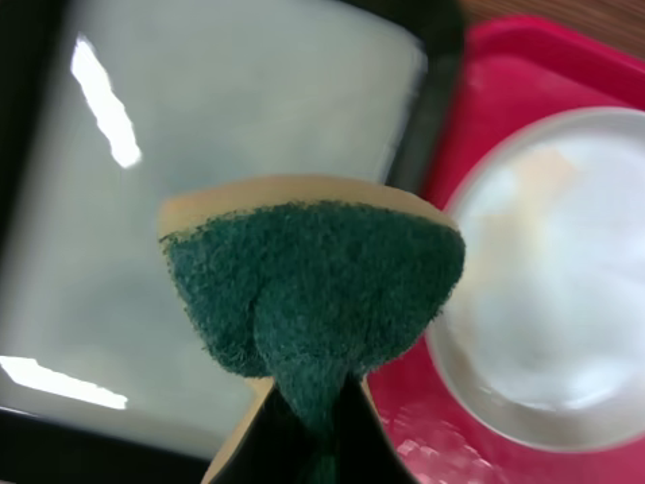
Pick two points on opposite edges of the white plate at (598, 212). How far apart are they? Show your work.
Physical size ≈ 19.8 cm
Opposite edges: (567, 449), (618, 108)
Size in pixels = √((618 − 567)² + (449 − 108)²) = 345 px
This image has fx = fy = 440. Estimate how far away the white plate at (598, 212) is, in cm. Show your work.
Depth = focal length × physical size ÷ size in pixels = 440 × 19.8 ÷ 345 = 25.3 cm
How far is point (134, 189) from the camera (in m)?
0.220
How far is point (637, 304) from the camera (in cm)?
25.4
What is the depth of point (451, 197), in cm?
23.6
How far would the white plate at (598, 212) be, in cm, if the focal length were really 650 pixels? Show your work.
Depth = focal length × physical size ÷ size in pixels = 650 × 19.8 ÷ 345 = 37.3 cm
